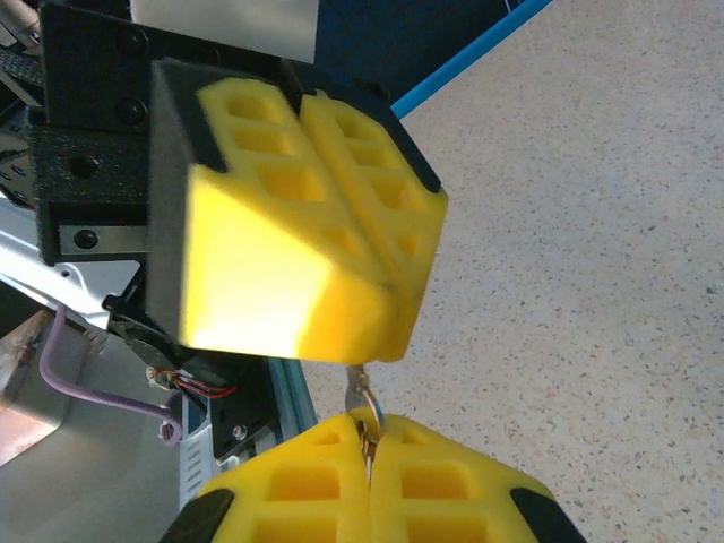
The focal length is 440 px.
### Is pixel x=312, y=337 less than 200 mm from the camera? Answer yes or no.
yes

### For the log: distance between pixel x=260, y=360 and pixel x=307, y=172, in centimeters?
39.2 cm

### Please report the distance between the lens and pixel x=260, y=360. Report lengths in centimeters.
44.7 cm

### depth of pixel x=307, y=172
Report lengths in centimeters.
8.1 cm

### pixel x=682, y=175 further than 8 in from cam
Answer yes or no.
yes

